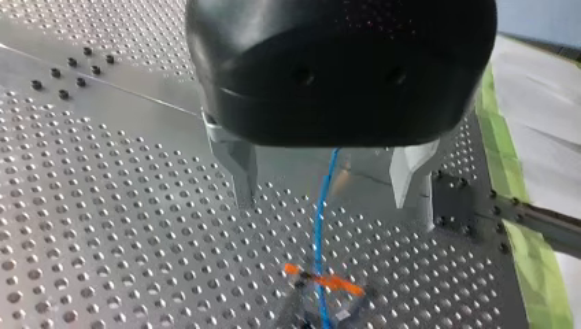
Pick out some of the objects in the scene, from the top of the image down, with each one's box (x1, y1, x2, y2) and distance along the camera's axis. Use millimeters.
green tape: [475, 66, 529, 202]; 576 mm
green tape: [503, 221, 573, 329]; 435 mm

